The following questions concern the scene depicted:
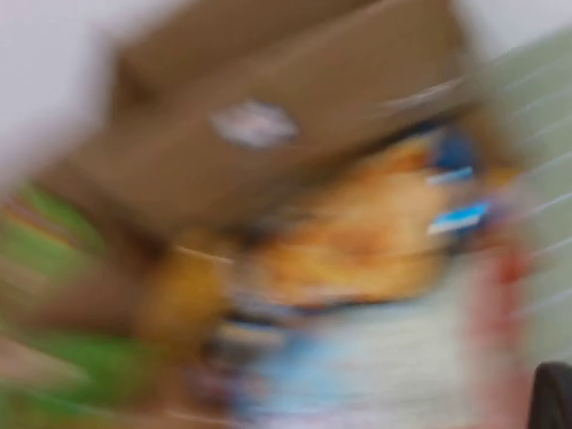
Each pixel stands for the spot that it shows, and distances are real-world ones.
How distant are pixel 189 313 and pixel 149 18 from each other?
0.277m

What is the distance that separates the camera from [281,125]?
471 mm

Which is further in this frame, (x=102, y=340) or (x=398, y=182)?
(x=102, y=340)

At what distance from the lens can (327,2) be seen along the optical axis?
23.91 inches

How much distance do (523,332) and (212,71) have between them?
360mm

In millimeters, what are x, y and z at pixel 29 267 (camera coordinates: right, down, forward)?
(-184, 39, 508)

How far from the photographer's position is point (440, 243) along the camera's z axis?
1.370 ft

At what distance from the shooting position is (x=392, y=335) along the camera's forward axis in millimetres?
395

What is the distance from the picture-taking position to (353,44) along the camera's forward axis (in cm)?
43.4

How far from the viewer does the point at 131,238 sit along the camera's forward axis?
1.791 feet

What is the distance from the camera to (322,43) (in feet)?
1.423

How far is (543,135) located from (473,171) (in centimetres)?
12.3

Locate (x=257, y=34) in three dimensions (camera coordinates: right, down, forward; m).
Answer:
(-0.025, -0.159, 0.622)

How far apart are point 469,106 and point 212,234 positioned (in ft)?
0.688

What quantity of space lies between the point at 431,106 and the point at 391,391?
19.6 centimetres

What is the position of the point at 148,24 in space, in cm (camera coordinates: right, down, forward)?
(-11.9, -16.5, 61.6)

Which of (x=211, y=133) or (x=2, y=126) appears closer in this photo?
(x=211, y=133)

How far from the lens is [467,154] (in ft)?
1.614

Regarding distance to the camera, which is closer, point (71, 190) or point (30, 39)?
point (71, 190)

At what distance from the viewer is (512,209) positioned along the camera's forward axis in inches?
20.94

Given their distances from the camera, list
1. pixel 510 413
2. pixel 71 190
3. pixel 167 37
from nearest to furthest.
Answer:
pixel 510 413 → pixel 71 190 → pixel 167 37

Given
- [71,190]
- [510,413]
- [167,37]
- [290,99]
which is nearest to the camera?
[510,413]

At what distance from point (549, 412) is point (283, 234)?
0.364 metres
